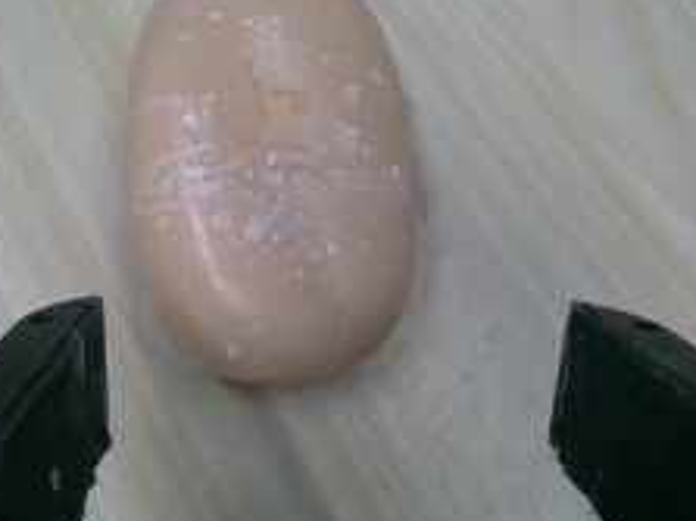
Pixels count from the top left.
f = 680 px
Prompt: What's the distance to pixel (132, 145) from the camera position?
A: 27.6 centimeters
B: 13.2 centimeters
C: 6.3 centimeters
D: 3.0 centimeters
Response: B

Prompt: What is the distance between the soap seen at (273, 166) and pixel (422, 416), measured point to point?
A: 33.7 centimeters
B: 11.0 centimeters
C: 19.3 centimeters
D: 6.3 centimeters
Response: D

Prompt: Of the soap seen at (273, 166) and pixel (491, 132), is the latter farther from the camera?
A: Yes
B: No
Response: A

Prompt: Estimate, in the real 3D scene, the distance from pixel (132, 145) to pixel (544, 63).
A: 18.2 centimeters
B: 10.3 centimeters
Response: B

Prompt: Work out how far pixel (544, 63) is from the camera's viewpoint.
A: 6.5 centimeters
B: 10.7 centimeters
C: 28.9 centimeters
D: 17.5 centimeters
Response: D

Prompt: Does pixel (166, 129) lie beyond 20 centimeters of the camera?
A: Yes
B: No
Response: B

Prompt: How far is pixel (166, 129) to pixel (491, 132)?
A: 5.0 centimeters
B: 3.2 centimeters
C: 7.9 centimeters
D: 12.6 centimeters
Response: C

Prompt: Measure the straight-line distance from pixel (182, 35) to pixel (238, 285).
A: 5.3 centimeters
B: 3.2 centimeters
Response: A

